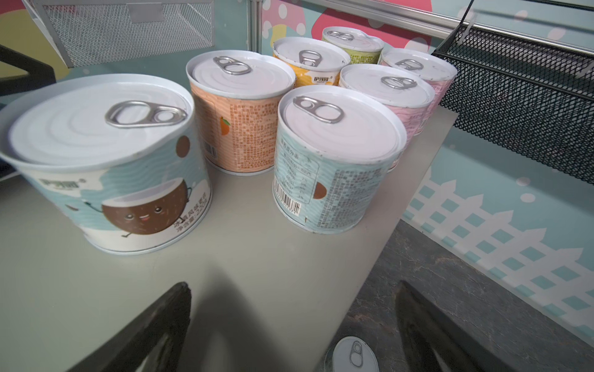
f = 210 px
The spot at pixel x=492, y=202 is further than the spot at pixel x=90, y=296 by how much, in inches?
Approx. 15.0 inches.
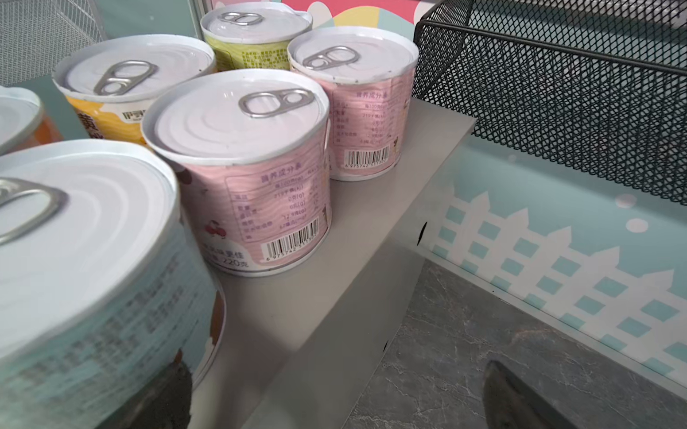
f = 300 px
The spot at pixel x=500, y=179 is further than the spot at pixel x=347, y=306 by how much, in inches?
Approx. 12.5 inches.
